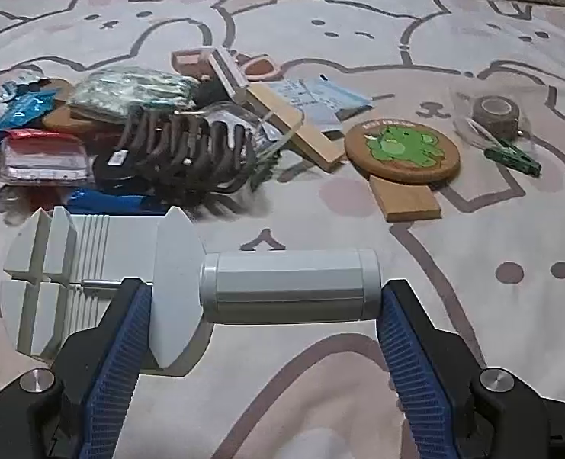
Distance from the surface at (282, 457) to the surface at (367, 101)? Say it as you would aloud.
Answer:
thirteen inches
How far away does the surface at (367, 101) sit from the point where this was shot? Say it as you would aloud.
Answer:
seventeen inches
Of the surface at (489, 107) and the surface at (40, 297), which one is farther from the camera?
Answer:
the surface at (489, 107)
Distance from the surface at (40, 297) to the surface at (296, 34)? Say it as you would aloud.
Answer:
twenty inches
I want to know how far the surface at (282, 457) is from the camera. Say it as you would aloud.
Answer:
eight inches
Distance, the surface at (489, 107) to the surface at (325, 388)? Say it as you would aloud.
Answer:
twelve inches
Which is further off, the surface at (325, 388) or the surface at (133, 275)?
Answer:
the surface at (325, 388)
